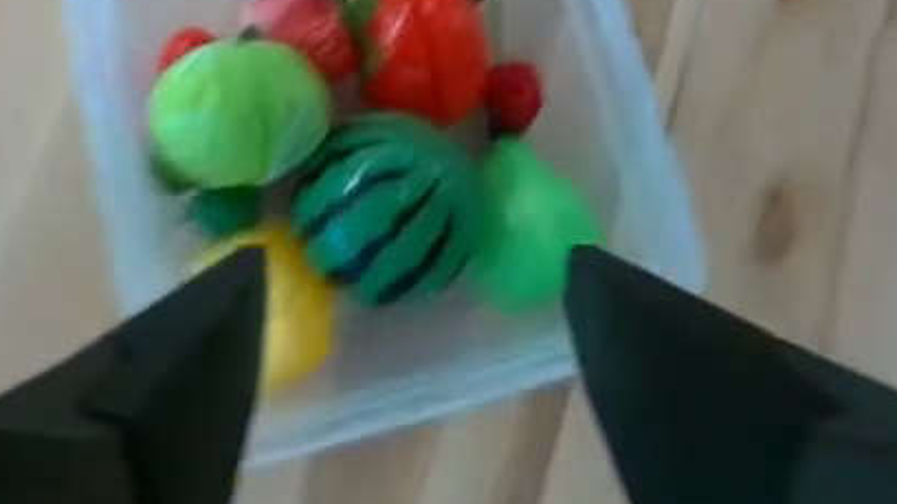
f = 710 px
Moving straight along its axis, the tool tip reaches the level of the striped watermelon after 4.0 inches.
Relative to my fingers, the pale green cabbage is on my left.
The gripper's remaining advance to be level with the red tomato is 5.4 inches.
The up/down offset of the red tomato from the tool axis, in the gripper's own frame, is 0.4 inches up.
